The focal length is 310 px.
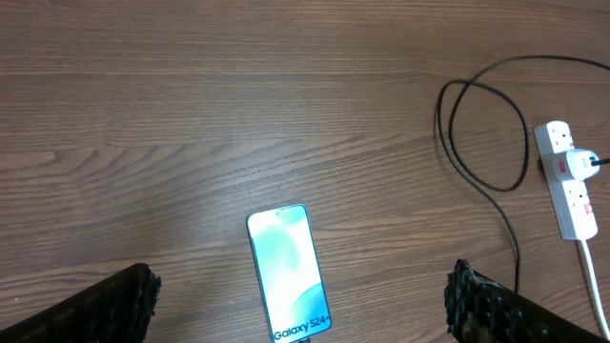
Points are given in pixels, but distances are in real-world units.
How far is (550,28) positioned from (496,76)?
0.210 meters

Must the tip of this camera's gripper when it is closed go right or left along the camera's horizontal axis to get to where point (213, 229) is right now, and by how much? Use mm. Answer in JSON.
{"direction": "left", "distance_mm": 108}

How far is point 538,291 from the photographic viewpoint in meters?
0.501

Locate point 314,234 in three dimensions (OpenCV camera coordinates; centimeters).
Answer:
(1.1, 8.1, 40.1)

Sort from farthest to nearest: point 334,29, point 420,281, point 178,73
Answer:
point 334,29 → point 420,281 → point 178,73

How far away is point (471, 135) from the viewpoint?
51.2cm

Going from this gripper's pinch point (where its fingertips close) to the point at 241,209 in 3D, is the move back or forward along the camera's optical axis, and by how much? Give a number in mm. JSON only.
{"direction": "forward", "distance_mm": 284}

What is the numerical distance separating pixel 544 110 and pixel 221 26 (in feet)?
1.943

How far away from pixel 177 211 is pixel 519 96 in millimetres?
607

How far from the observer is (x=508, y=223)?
482 mm

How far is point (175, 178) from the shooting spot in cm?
36.2

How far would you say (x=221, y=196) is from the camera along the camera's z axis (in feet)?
1.227

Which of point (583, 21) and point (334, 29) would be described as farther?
point (583, 21)

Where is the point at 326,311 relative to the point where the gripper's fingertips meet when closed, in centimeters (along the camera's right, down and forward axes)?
(2.6, 13.7, 28.5)

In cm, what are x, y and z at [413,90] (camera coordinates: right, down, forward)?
(17.0, -12.9, 49.1)

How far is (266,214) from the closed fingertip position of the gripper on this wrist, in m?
0.287

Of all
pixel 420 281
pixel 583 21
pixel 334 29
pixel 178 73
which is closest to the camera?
pixel 178 73

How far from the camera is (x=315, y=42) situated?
17.77 inches

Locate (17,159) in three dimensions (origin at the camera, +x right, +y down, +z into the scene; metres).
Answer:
(-0.300, -0.013, 0.319)

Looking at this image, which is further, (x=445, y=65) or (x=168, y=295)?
(x=445, y=65)

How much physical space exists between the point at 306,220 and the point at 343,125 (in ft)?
0.483

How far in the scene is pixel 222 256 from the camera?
0.363 meters

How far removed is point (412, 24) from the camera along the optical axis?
0.514m

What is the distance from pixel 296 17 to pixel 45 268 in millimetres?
431

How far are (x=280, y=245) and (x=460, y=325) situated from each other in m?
0.300

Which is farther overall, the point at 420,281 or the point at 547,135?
the point at 547,135

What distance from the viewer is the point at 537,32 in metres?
0.611
